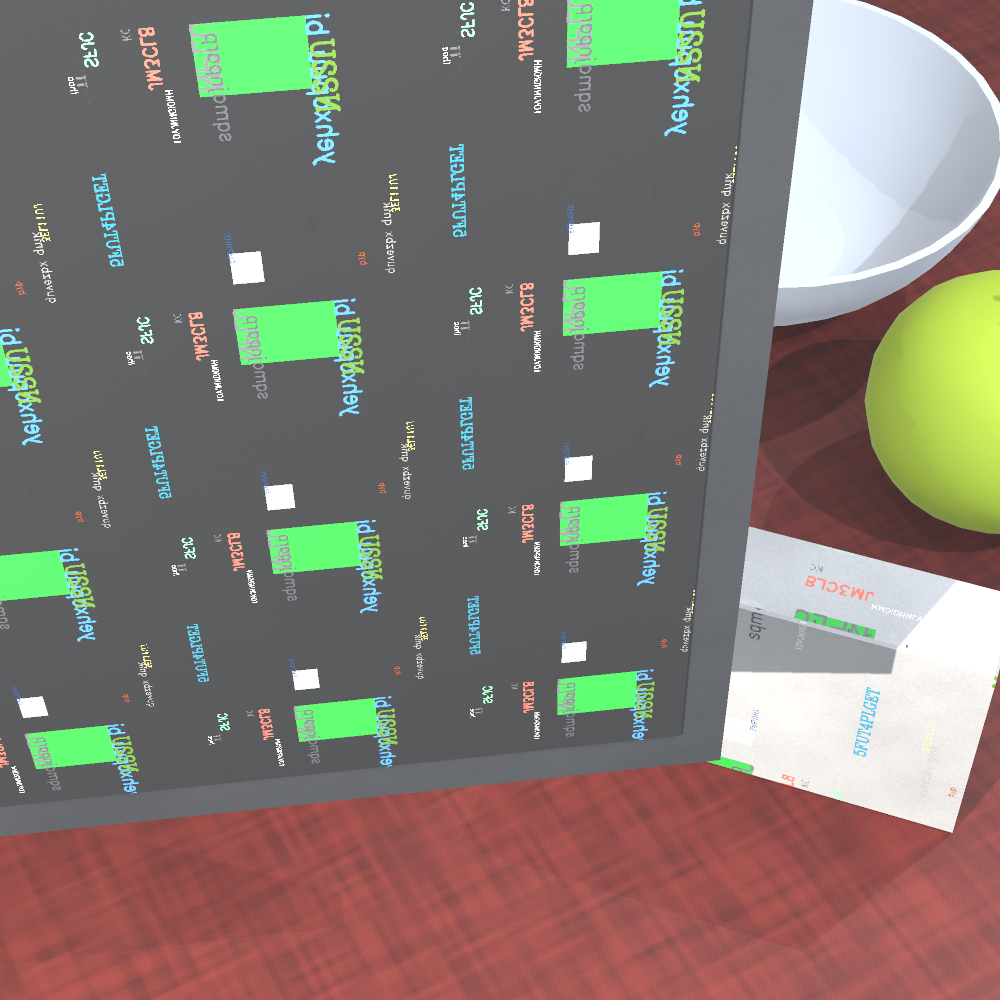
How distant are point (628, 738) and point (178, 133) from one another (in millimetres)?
172

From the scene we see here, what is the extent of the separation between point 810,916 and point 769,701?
56 millimetres

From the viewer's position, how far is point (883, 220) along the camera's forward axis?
2.221ft

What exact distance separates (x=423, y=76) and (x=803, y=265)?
1.358 ft

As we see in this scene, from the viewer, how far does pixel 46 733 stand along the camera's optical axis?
37.1 centimetres

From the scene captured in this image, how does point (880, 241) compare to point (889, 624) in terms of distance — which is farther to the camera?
point (880, 241)

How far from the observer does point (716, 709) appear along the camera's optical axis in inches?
15.42

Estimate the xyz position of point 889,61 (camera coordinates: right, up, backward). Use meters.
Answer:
(0.137, 0.155, -0.688)

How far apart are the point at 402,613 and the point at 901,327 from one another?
259mm

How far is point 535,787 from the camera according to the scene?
53.1cm

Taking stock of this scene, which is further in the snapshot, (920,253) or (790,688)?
(920,253)

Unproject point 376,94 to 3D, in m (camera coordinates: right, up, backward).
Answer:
(-0.017, 0.057, -0.272)

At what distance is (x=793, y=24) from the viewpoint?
0.893ft

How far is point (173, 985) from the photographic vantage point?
0.49 metres

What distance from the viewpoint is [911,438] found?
0.56 meters

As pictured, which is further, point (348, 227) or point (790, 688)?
point (790, 688)

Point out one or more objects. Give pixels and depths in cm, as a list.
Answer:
- box [859,678]: 48.7 cm

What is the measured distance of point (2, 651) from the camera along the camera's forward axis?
35.1 centimetres
